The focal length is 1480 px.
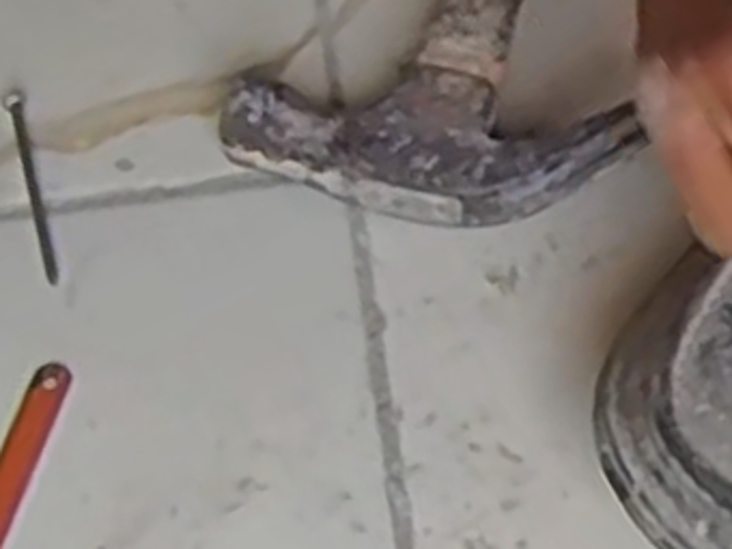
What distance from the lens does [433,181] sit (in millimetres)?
429

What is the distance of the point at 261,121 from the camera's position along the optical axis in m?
0.439

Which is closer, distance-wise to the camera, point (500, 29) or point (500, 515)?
point (500, 515)

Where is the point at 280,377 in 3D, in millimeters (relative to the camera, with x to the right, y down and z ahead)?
(-24, 30, 424)

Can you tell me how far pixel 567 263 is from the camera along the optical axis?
1.436 ft

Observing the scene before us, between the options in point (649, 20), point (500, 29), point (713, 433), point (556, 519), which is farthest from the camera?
point (500, 29)

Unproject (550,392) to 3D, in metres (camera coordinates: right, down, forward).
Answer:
(0.052, 0.033, 0.418)

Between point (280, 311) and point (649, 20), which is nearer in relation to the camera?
point (649, 20)

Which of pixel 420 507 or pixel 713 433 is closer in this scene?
pixel 713 433

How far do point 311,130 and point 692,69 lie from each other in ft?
0.580

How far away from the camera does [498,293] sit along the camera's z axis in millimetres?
435

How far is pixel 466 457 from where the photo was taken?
409 millimetres

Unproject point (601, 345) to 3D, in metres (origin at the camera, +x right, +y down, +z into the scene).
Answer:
(0.068, 0.020, 0.424)

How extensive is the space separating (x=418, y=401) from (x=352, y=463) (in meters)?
0.027

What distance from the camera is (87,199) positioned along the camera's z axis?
18.13 inches

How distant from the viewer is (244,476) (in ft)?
1.340

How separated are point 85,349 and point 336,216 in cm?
8.5

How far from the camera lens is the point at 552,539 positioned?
39.5 cm

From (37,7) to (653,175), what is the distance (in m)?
0.216

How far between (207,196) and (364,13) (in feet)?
0.284

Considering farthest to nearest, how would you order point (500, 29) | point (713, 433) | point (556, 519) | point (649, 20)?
point (500, 29) > point (556, 519) > point (713, 433) > point (649, 20)

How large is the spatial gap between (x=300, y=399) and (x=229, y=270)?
0.050 metres

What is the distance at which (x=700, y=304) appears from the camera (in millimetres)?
375
